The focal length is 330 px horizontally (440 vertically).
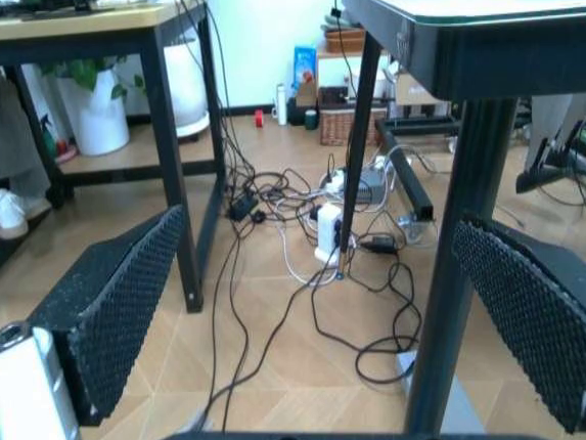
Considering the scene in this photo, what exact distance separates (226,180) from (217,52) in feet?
3.540

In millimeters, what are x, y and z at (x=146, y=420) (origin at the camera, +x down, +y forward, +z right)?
(408, 898, -397)

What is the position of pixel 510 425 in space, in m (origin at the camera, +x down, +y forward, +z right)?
(0.389, 0.832, 0.552)

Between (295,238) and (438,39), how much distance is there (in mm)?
1220

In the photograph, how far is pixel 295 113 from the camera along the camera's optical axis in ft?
7.862

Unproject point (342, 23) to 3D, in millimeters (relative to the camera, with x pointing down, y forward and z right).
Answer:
(-969, 2146, 326)

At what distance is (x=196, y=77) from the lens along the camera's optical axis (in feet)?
7.267

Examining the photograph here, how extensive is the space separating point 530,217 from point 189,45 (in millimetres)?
2041

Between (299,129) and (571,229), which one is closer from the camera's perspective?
(571,229)

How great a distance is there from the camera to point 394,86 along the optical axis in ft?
6.676

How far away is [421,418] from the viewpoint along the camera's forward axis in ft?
1.424

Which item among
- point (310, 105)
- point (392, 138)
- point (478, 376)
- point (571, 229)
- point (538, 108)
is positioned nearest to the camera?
point (478, 376)

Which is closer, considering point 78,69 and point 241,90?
point 78,69

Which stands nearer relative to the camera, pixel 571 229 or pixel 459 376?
pixel 459 376

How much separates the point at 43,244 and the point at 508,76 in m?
1.846

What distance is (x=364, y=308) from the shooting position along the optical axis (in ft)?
3.741

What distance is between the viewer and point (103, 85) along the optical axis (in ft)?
6.817

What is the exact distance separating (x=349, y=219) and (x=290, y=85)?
1635mm

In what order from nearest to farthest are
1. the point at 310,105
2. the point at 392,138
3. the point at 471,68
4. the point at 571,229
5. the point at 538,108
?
the point at 471,68 < the point at 538,108 < the point at 571,229 < the point at 392,138 < the point at 310,105

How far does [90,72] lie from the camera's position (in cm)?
198.3

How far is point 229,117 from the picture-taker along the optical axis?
2596 millimetres

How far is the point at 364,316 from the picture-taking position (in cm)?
111.1

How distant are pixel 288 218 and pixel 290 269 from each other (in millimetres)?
302
